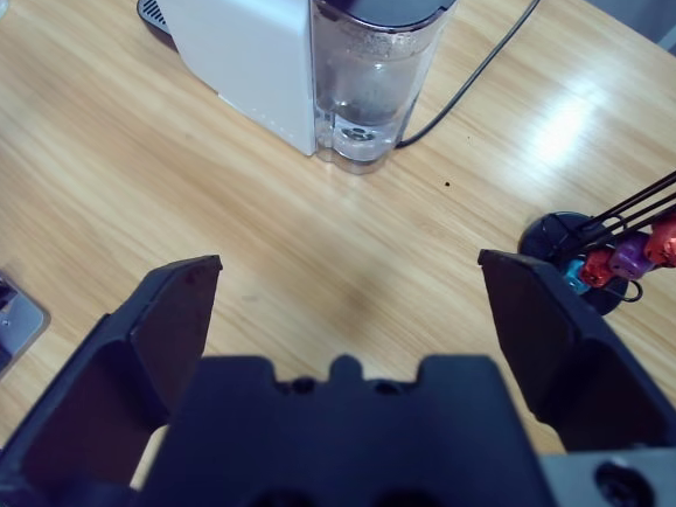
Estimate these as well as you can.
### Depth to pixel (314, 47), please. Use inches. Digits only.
9.7

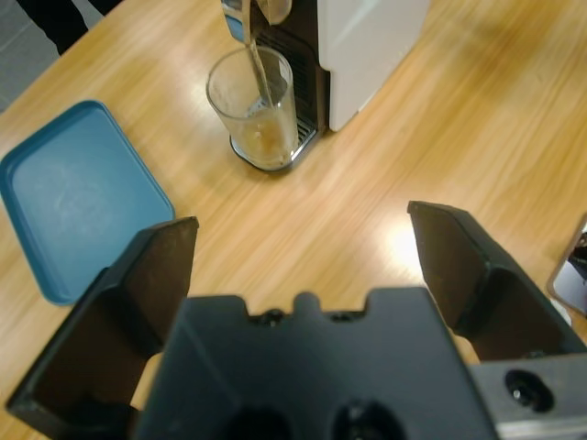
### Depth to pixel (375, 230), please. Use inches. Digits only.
11.7

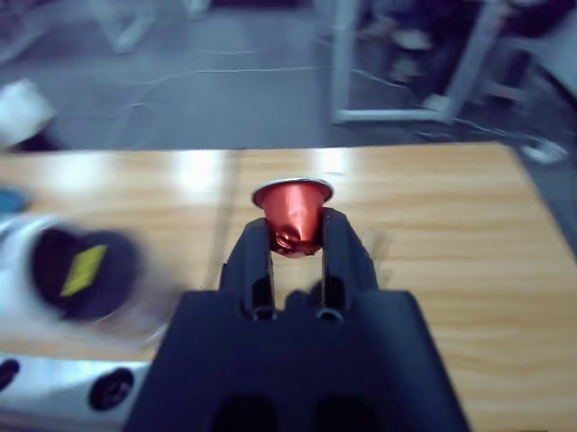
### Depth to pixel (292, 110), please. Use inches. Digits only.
72.9

